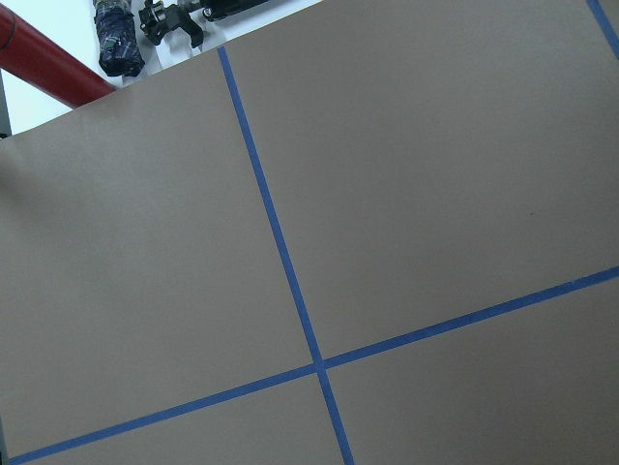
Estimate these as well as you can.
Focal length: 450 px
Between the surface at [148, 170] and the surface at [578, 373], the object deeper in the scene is the surface at [148, 170].
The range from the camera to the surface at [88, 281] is 54.9 centimetres.
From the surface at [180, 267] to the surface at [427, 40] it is 38.4 centimetres.
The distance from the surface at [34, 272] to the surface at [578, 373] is 62.7 centimetres.
